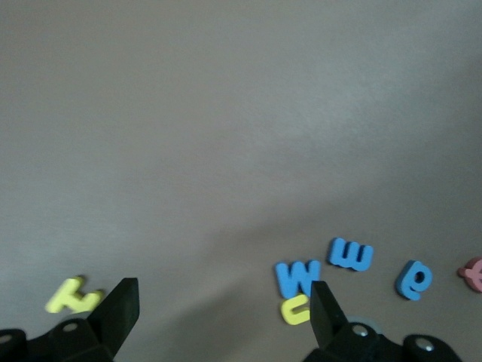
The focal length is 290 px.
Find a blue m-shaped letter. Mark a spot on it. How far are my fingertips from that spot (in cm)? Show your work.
Where the fingertips would meet: pixel (225, 294), depth ≈ 16.4 cm
Blue m-shaped letter: pixel (302, 275), depth ≈ 25.5 cm
Forward = object depth − fingertip depth = 25.5 − 16.4 = 9.1 cm
Right of the fingertips ≈ 6.2 cm
Down from the fingertips ≈ 1.8 cm
Straight-line distance = √(forward² + right² + down²) = √(9.1² + 6.2² + 1.8²) = 11.2 cm
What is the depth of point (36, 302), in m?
0.241
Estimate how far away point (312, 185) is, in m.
0.267
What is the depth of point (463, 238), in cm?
27.7
